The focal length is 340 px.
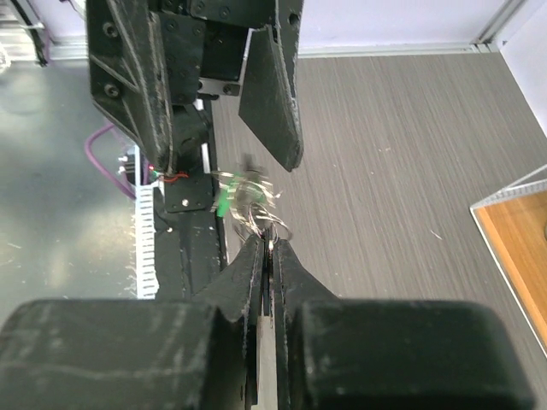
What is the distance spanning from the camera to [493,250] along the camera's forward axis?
23.21 inches

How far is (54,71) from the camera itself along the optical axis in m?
0.639

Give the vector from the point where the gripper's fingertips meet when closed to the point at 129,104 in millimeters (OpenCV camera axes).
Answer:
(-72, -70, 22)

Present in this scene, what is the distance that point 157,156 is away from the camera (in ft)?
0.464

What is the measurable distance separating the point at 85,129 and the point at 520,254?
0.804 meters

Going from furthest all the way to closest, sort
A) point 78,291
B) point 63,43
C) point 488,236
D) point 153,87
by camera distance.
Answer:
point 63,43 > point 488,236 > point 78,291 > point 153,87

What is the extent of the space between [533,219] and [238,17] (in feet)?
2.197

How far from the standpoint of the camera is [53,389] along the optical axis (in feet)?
0.096

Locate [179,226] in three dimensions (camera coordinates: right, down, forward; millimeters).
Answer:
(-155, 36, 549)

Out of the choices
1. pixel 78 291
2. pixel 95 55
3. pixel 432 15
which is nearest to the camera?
pixel 95 55

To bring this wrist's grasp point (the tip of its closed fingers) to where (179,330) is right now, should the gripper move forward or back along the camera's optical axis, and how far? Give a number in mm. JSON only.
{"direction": "back", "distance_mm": 112}

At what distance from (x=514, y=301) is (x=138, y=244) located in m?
0.632

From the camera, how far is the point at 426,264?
22.51 inches

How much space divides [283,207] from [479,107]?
0.502m

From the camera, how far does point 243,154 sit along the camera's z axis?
616mm

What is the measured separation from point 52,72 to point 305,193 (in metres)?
0.539

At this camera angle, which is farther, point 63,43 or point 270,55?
point 63,43

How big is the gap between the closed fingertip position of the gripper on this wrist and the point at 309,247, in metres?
0.421

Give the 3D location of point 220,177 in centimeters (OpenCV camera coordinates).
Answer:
(-9.4, -4.8, 58.9)

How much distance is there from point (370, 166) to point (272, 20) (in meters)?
0.493

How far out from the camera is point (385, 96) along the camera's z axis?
70.5cm

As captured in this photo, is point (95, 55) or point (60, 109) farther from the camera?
point (60, 109)

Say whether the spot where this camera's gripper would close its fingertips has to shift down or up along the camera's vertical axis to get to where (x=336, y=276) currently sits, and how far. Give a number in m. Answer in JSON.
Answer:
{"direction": "down", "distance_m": 0.099}

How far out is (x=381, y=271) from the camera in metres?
0.559

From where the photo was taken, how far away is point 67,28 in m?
0.644

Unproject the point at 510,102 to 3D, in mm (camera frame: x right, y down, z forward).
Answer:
(527, -229, 740)
